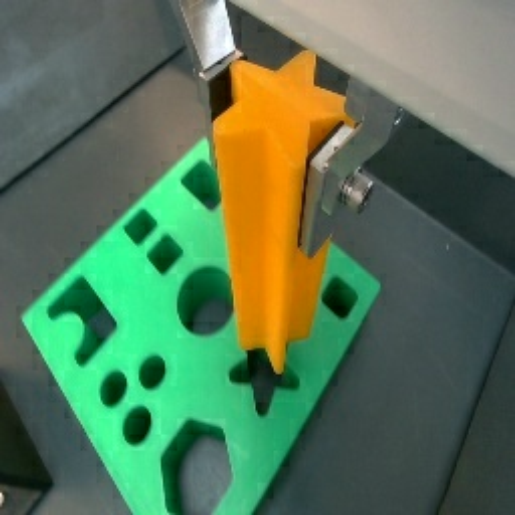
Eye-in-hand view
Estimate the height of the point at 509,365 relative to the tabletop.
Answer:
2.0 cm
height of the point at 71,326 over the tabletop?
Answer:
4.9 cm
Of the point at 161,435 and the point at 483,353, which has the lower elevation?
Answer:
the point at 483,353
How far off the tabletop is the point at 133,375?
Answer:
4.9 cm
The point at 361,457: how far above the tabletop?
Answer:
0.0 cm
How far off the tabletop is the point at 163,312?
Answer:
5.0 cm
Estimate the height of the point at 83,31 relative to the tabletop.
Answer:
5.9 cm
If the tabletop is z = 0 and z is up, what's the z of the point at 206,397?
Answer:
5.0 cm
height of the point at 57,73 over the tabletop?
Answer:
4.4 cm
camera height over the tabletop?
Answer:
29.3 cm
